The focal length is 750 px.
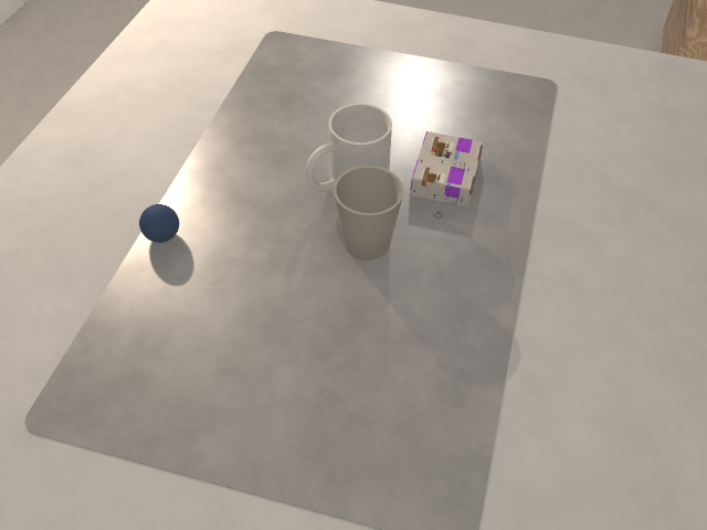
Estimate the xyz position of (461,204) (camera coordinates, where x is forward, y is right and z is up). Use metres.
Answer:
(0.880, 0.127, 0.071)

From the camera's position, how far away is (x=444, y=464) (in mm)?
675

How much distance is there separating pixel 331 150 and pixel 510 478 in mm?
391

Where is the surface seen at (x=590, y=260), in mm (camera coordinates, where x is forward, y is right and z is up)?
(831, 266, 6)

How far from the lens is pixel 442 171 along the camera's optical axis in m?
0.876

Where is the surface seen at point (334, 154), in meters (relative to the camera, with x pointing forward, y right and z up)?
(0.836, -0.022, 0.124)

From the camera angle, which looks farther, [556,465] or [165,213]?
[165,213]

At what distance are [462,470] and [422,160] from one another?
379mm

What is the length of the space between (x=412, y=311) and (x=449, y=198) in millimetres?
167

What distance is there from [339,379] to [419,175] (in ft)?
0.900

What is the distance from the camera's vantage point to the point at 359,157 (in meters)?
0.819

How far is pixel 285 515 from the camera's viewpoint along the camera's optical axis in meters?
0.647

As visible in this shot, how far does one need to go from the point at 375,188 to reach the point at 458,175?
0.116 m

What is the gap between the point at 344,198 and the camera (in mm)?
809

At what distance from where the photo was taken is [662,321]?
2.550 ft

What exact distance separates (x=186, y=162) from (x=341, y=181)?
0.238 metres

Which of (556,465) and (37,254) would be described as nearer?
(556,465)

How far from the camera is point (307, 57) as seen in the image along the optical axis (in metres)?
1.065

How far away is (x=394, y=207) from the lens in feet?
2.502

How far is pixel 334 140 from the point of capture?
821 mm
